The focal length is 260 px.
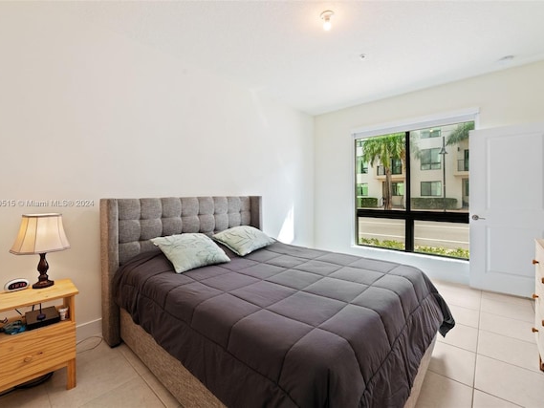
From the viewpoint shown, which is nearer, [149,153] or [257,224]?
[149,153]

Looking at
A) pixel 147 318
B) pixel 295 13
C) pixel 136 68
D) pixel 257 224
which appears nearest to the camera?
pixel 147 318

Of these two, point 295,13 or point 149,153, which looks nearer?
point 295,13

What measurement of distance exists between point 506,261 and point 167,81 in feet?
14.3

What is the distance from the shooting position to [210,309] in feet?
4.70

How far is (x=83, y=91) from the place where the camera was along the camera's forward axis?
7.48 feet

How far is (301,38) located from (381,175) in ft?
8.55

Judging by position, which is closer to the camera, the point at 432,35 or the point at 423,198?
the point at 432,35

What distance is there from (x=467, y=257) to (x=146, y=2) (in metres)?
4.63

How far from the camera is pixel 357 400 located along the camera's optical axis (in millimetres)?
972

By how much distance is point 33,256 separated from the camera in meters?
2.05

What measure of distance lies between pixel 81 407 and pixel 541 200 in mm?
4473

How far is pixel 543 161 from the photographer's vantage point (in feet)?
9.26

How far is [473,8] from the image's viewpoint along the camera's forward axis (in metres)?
2.08

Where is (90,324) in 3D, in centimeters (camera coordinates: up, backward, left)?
(-105, -233, 158)

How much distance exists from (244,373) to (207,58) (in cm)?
295

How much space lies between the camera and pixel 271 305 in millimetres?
1445

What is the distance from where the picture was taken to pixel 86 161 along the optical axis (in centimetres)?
229

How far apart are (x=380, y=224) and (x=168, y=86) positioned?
12.0 feet

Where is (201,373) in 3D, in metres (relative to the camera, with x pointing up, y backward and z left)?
(-0.85, -1.32, 0.35)

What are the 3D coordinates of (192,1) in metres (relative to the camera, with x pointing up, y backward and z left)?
(1.57, -2.05, 0.61)

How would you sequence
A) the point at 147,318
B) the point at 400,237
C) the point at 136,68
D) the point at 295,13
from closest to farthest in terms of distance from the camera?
the point at 147,318, the point at 295,13, the point at 136,68, the point at 400,237

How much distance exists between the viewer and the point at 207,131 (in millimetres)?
3185
